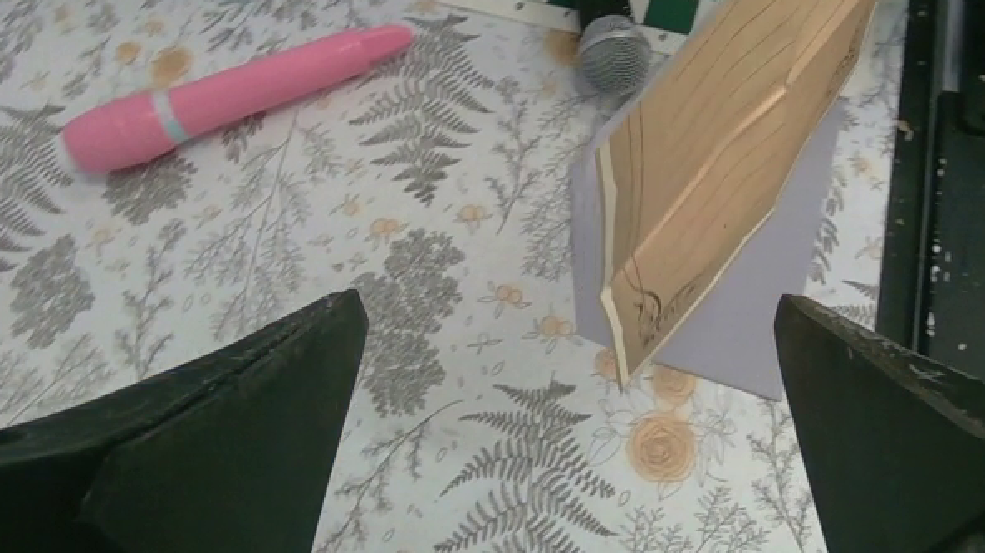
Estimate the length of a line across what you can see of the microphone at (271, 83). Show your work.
Real size: about 23.5 cm
Edge pixels: (67, 152), (412, 37)
Size in pixels = sqrt((412 - 67)^2 + (152 - 37)^2) = 364 px
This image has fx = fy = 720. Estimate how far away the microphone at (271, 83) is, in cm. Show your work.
Distance = focal length * real size / size in pixels = 720 * 23.5 / 364 = 46.5 cm
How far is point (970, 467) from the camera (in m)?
0.076
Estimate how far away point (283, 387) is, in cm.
11.0
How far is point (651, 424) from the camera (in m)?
0.423
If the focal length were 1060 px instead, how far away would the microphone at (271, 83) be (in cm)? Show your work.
Distance = focal length * real size / size in pixels = 1060 * 23.5 / 364 = 68.4 cm
